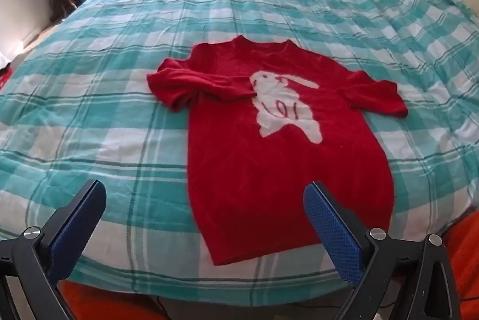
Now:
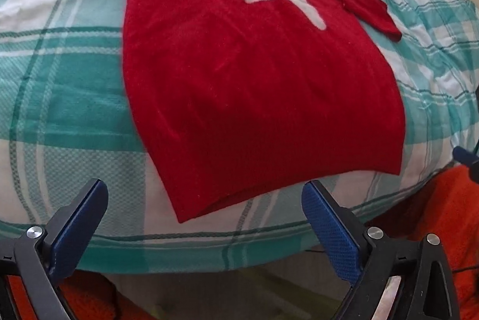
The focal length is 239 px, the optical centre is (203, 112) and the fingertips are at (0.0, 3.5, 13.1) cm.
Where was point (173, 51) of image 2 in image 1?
[215, 180]
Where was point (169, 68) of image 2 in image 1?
[212, 191]
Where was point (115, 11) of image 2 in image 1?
[182, 154]
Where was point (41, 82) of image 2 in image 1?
[143, 196]
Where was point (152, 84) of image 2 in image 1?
[203, 200]
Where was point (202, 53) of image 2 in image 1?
[231, 180]
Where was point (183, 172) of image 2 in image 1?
[218, 242]
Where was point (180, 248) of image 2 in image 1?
[220, 288]
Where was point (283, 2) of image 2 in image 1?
[289, 129]
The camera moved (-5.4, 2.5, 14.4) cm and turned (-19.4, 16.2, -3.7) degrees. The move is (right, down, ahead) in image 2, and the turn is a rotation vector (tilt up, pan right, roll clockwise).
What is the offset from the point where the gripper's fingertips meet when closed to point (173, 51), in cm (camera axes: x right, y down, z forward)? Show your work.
Match in image 1: (215, 180)
Lens distortion: too large to triangulate
Depth by eye ≈ 16.6 cm
Right of the camera ≈ -2.1 cm
Down from the camera ≈ -4.4 cm
From the fingertips = (right, down, depth) - fingertips = (-2.1, -4.4, 16.6) - (0.0, 3.5, 13.1) = (-2.1, -7.9, 3.5) cm
If I closed now, would that point be between the fingertips? no
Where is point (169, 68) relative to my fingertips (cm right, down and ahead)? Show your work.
Match in image 1: (212, 191)
Lens distortion: too large to triangulate
Depth by eye ≈ 15.9 cm
Right of the camera = (x - centre x) × depth / focal length = (169 - 203) × 15.9 / 239 = -2.3 cm
Down from the camera = (y - centre y) × depth / focal length = (68 - 112) × 15.9 / 239 = -2.9 cm
From the fingertips = (right, down, depth) - fingertips = (-2.3, -2.9, 15.9) - (0.0, 3.5, 13.1) = (-2.3, -6.4, 2.8) cm
If I closed now, would that point be between the fingertips? no
